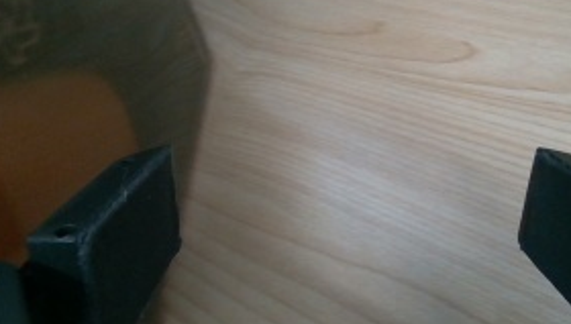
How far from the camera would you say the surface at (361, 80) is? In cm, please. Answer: Measured from the camera, the surface at (361, 80) is 17.9 centimeters away.
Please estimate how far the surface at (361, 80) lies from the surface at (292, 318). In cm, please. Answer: Going straight from the surface at (361, 80) to the surface at (292, 318) covers 9.6 centimeters.
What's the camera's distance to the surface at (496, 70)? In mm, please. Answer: The depth of the surface at (496, 70) is 163 millimeters.
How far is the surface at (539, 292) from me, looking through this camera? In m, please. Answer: From where the picture was taken, the surface at (539, 292) is about 0.120 meters away.
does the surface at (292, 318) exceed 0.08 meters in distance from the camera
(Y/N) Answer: Y.
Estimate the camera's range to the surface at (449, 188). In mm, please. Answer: The surface at (449, 188) lies at roughly 144 millimeters from the camera.
